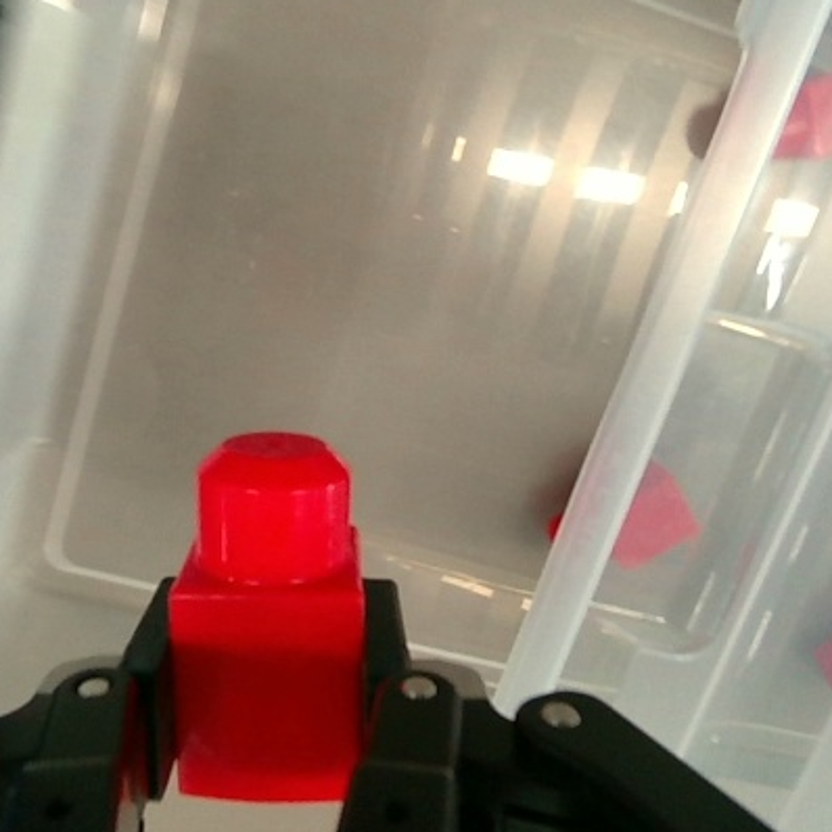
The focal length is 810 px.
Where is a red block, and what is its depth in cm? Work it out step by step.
Position in the image: (266, 594)
Endpoints: (266, 433), (266, 799)
Apparent span = 799 − 433 = 366 px
Actual span ≈ 5.9 cm
Depth = focal length × actual span ÷ apparent span = 810 × 5.9 ÷ 366 = 13.1 cm
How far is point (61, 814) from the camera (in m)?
0.086
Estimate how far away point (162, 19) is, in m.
0.316
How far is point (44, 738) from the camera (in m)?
0.106
